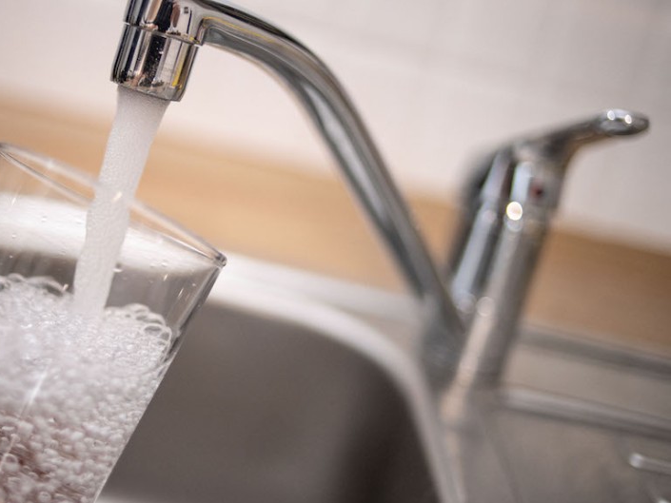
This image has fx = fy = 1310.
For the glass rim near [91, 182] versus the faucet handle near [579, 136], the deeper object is the faucet handle.
